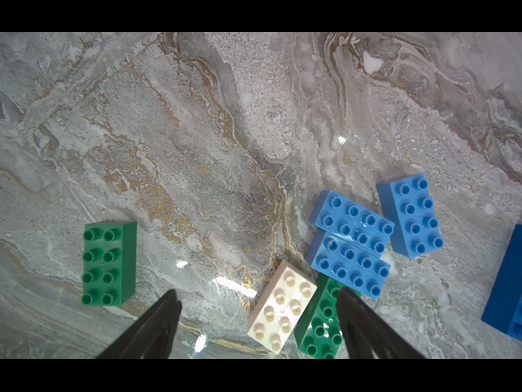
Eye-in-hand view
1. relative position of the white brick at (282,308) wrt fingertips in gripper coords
2.0 centimetres to the right; 6.3 centimetres down; 3.4 centimetres forward.
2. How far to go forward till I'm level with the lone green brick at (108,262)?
4.5 centimetres.
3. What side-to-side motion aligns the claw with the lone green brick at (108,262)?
12.1 centimetres to the left.
